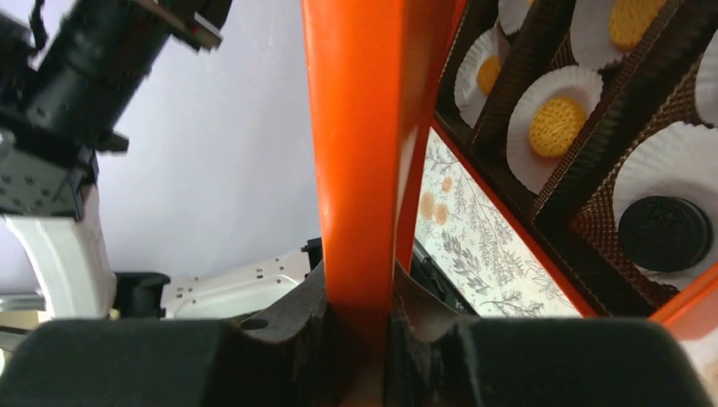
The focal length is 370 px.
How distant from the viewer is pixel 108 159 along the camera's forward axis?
2.070 ft

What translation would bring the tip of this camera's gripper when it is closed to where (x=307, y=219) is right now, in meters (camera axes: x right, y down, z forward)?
(-0.119, 0.007, 0.655)

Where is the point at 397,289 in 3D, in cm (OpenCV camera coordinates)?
(0.9, 2.1, 9.6)

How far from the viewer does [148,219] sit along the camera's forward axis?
0.699 metres

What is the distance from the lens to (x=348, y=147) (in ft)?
0.210

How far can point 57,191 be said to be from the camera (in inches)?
11.80

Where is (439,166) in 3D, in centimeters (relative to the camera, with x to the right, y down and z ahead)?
(10.3, -5.5, 49.3)

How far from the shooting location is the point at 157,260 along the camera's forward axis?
74.1 cm

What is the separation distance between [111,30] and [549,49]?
1.119ft

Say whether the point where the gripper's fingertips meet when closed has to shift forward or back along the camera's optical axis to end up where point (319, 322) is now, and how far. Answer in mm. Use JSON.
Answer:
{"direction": "back", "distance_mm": 74}

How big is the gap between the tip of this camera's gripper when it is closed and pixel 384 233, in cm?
7.7

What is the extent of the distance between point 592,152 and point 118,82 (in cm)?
34.4

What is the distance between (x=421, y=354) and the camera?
45 millimetres

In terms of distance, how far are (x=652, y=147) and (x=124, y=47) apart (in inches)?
14.47

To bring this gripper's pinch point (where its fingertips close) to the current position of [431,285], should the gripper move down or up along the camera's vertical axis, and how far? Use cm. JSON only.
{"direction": "down", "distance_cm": 8.3}

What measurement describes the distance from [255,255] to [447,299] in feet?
1.605

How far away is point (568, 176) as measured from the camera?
0.258 m

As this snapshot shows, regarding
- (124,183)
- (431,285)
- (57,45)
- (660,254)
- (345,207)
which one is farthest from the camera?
(124,183)

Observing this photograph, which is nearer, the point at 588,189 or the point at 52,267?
the point at 588,189

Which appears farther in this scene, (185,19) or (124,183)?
(124,183)

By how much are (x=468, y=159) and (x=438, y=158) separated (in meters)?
0.150

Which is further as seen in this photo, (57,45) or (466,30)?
(466,30)

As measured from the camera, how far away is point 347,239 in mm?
76

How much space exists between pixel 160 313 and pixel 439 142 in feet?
1.395

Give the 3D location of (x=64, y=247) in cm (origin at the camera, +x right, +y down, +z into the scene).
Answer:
(-29.2, 3.9, 35.5)

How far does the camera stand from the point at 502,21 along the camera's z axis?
0.371m

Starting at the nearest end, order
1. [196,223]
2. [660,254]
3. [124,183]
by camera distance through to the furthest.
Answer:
[660,254], [124,183], [196,223]
